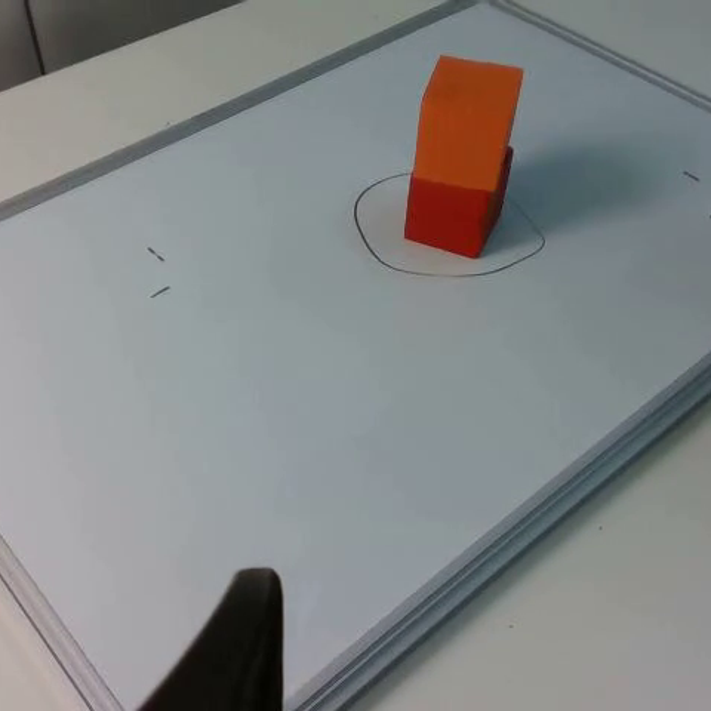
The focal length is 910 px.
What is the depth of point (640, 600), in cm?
41.9
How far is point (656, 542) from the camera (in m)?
0.439
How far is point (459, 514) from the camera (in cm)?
44.6
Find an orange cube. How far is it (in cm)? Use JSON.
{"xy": [471, 97], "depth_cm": 50.0}
